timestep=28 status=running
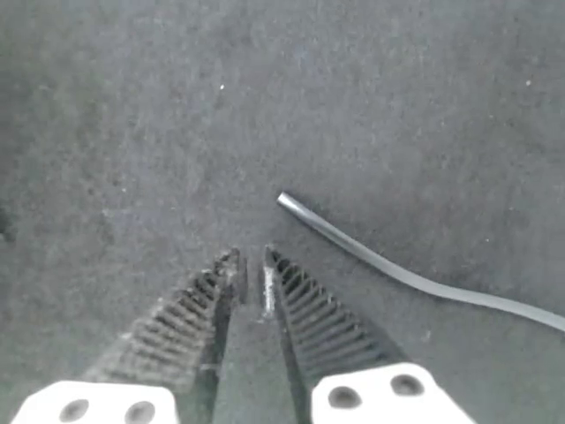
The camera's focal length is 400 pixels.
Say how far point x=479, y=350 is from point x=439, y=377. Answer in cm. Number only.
1.9

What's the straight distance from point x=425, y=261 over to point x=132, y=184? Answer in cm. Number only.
10.7

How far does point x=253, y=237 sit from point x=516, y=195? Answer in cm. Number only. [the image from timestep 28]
9.7

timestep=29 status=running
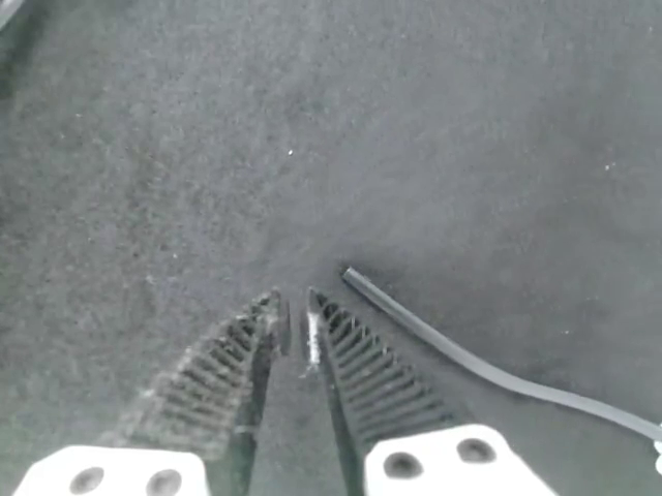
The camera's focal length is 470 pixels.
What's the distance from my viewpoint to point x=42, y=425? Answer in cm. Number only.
13.7

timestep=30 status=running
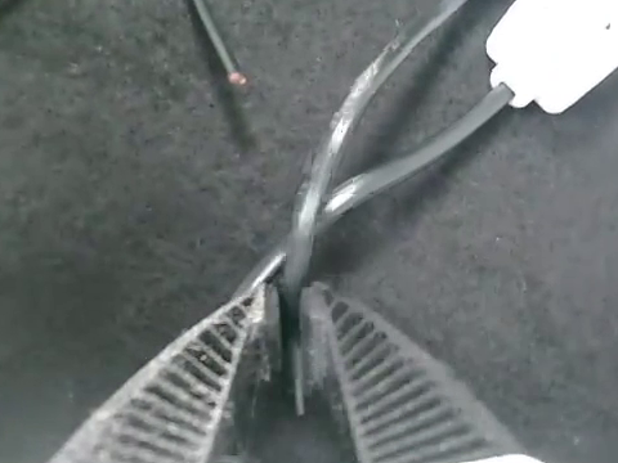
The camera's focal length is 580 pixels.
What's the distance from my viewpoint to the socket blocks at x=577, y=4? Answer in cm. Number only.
14.1

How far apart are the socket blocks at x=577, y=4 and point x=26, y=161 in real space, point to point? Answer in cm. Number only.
13.4

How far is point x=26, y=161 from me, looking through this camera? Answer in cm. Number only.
13.2

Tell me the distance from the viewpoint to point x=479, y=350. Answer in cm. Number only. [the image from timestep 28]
15.6

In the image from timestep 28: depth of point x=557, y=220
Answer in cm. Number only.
15.1

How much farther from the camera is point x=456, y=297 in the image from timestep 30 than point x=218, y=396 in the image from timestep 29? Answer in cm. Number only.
4.7

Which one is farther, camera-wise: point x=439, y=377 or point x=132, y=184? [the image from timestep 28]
point x=439, y=377

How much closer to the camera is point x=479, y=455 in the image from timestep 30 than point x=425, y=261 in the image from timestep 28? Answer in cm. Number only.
6.4

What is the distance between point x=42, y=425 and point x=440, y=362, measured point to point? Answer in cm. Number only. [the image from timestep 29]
12.2

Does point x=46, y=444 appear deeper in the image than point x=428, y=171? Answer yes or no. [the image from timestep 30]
no

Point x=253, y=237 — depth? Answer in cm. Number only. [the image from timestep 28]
14.0

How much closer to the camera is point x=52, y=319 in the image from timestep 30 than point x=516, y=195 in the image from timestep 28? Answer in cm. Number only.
2.2

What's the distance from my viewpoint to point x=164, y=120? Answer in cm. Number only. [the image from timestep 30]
13.8

